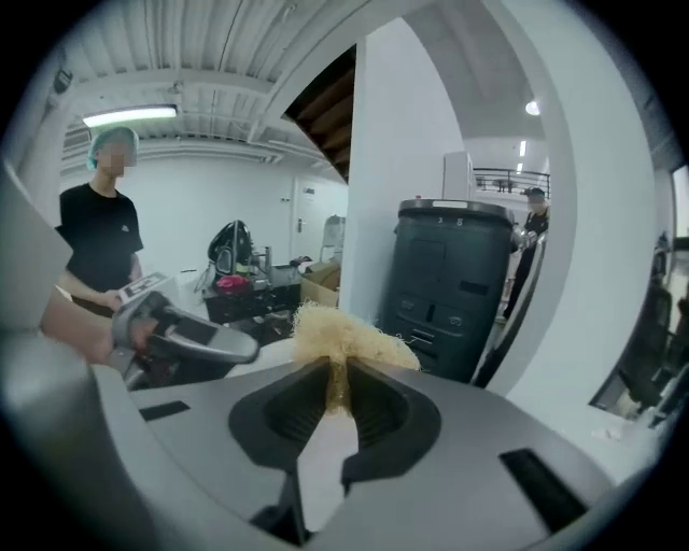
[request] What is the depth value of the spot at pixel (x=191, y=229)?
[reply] around 210.1 cm
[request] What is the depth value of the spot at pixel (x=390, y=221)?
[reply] around 95.9 cm
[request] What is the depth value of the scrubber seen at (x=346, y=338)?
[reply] around 10.9 cm
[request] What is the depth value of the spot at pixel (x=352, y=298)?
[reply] around 91.1 cm
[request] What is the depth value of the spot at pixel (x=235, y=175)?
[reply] around 231.2 cm
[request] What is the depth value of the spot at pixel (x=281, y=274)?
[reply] around 106.2 cm
